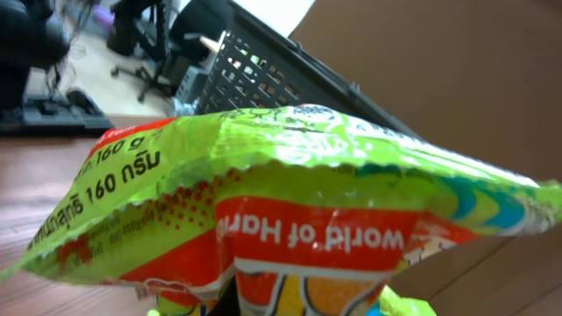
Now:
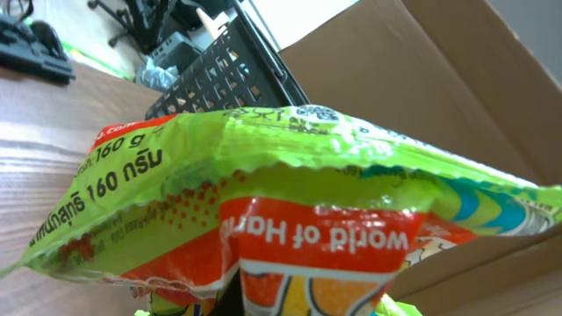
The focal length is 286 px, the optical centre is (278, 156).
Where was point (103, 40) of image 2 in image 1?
[132, 100]
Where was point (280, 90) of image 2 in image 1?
[300, 62]
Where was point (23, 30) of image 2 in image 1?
[60, 101]
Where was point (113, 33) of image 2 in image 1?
[139, 91]
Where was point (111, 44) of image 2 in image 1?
[140, 100]
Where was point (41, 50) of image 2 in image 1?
[80, 112]
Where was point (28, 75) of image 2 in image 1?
[77, 137]
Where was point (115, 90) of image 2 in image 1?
hidden
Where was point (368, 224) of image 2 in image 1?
moved
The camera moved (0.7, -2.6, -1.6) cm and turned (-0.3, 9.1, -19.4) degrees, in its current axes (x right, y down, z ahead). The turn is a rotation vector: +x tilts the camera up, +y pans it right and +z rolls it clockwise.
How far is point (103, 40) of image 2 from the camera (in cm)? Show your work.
Match in image 1: (132, 100)
Lens distortion: small
Corrected for the turn = (132, 100) rotated by (0.3, -9.1, 19.4) degrees = (101, 35)
Shift in y = 35 - 40 = -5 px, too small to triangulate
Depth by eye: about 196.0 cm
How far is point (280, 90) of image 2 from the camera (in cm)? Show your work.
Match in image 1: (300, 62)
Lens distortion: small
Corrected for the turn = (300, 62) rotated by (0.3, -9.1, 19.4) degrees = (285, 66)
Shift in y = 66 - 90 = -24 px
Pixels from centre = 66 - 156 = -90 px
Depth = (focal length * move down - pixels from centre * move ahead) / shift = (286 * (-2.6) - (-90) * (-1.6)) / (-24) = (-743.6 - 144) / (-24) = -887.6 / (-24) = 37.0 cm
